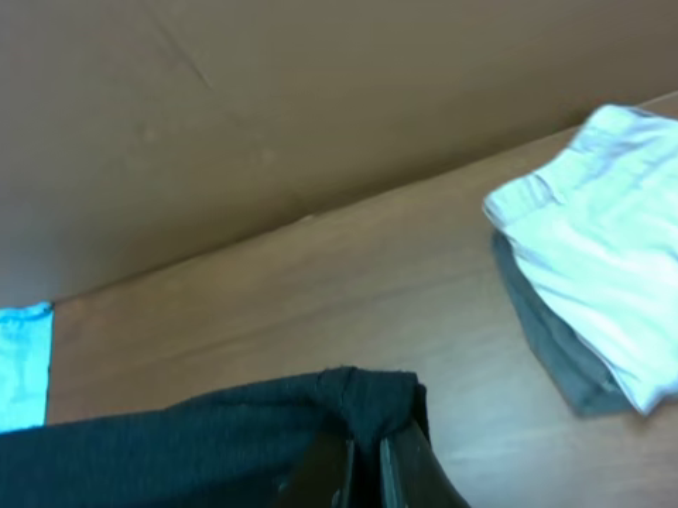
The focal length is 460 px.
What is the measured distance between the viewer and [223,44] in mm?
487

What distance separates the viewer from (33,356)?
807mm

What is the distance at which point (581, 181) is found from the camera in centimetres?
50.5

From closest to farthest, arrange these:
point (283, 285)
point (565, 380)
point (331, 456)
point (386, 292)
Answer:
point (331, 456) < point (565, 380) < point (386, 292) < point (283, 285)

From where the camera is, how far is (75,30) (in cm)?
45.1

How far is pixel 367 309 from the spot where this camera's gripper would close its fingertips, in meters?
0.53

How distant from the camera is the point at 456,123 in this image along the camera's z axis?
0.63 m

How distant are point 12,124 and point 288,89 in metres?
0.31

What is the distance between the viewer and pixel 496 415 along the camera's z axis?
503mm

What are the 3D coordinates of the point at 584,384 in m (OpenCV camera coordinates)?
(0.251, 0.134, 0.452)

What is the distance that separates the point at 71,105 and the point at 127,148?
0.08 metres

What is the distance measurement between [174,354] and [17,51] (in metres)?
0.43

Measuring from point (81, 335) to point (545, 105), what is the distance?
82.2cm

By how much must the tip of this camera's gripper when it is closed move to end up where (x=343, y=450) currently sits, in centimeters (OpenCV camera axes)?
(-0.5, -0.5, -2.7)

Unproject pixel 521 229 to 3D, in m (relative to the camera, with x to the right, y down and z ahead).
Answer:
(0.200, -0.027, 0.488)

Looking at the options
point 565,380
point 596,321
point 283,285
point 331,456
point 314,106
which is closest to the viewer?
point 331,456

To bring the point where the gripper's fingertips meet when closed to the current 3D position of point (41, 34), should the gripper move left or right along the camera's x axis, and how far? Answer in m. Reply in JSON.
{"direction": "left", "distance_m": 0.287}

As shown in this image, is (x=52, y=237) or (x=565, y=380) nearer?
(x=565, y=380)

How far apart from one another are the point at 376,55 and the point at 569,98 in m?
0.30

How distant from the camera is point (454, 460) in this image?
1.635ft

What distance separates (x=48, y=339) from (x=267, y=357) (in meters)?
0.44

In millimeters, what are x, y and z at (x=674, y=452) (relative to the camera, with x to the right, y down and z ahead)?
(331, 196, 428)

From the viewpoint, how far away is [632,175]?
0.47m

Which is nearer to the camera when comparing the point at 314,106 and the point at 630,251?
the point at 630,251

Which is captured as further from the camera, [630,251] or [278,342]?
[278,342]

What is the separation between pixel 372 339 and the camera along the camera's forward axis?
60.2cm

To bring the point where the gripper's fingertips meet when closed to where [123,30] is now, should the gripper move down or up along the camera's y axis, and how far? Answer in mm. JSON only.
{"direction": "up", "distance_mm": 254}
